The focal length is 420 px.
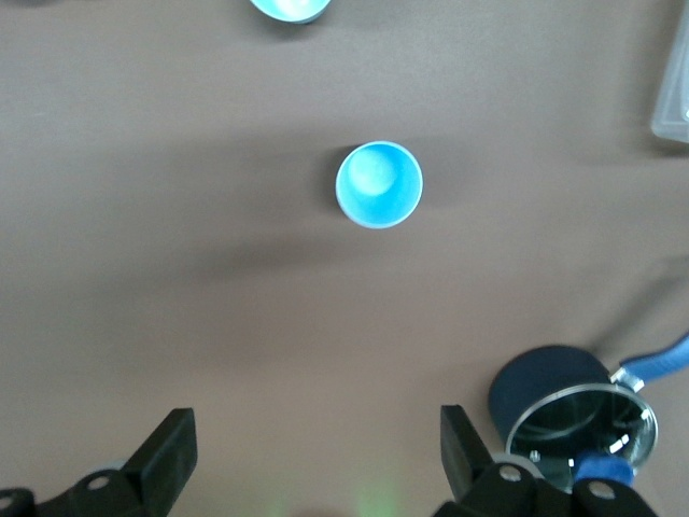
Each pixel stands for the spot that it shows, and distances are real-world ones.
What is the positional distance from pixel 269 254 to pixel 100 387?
30.1 cm

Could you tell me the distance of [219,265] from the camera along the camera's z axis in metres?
0.487

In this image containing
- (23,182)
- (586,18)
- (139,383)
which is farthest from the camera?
(139,383)

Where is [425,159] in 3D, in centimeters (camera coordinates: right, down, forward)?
(8.4, -10.7, 44.5)

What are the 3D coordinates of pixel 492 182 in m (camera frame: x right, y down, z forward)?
(0.158, -0.085, 0.453)

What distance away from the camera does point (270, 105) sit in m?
0.425

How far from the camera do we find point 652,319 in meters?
0.512

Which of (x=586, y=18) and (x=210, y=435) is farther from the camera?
(x=210, y=435)

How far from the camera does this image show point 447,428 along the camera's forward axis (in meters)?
0.136

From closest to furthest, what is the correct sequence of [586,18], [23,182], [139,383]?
[586,18], [23,182], [139,383]

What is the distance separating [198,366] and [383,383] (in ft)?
0.791

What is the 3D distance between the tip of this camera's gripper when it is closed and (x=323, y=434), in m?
0.451

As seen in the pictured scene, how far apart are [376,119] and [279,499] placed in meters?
0.556

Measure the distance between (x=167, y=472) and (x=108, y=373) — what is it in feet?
1.621

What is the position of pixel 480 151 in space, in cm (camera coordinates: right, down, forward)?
(14.2, -11.6, 44.1)

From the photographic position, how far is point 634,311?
508 millimetres

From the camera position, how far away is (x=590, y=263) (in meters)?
0.486

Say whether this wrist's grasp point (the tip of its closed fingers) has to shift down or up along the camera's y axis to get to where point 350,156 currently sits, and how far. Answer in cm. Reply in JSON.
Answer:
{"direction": "up", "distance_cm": 15.7}

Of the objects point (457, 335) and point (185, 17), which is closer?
point (185, 17)

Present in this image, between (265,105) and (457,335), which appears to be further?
(457,335)

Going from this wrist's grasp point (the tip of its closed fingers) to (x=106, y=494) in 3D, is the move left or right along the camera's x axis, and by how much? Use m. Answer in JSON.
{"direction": "left", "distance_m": 0.047}

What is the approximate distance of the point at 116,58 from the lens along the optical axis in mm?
408

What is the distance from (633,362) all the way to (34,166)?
679 millimetres

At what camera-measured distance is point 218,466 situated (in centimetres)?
59.7

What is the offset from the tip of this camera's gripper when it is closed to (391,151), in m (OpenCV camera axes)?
(0.053, -0.165, 0.238)

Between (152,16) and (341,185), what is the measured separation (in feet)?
0.796

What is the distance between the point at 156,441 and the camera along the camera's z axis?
0.408 ft
